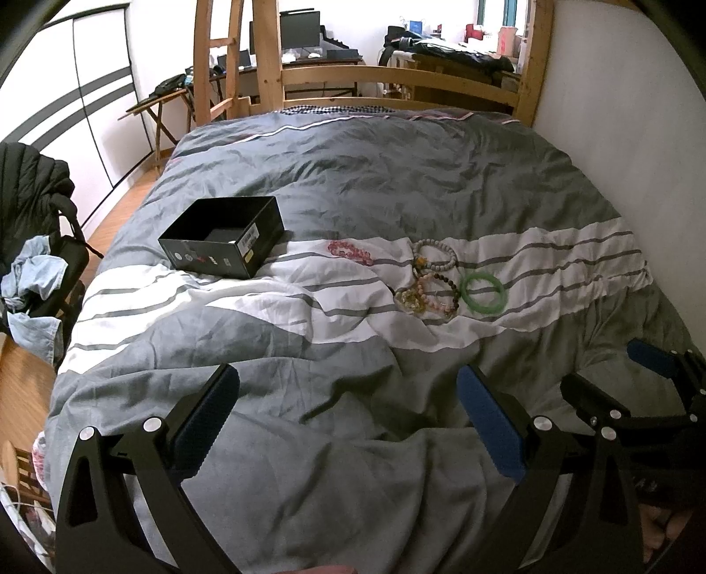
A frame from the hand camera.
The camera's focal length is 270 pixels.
In terms of distance to the camera, between the surface at 511,142 and the surface at 323,100 the larger belongs to the surface at 323,100.
The camera sees the surface at 324,202 at a depth of 46.2 centimetres.
Seen from the camera, the surface at 248,91 lies at a depth of 159.7 centimetres.
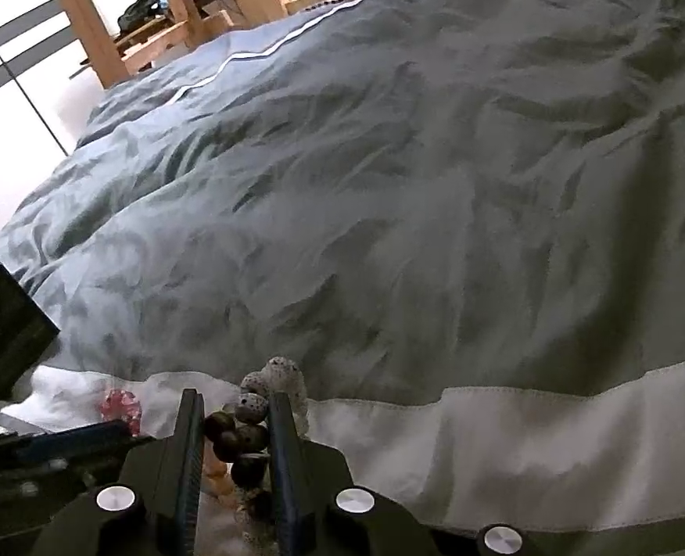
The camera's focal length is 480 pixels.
In terms of distance to the camera, between the surface at 520,318 and the surface at 90,140 the larger belongs to the surface at 90,140.
The camera sees the surface at 460,443 at a depth of 14.3 centimetres.
Seen from the camera, the surface at 119,198 lies at a depth of 40.2 centimetres.
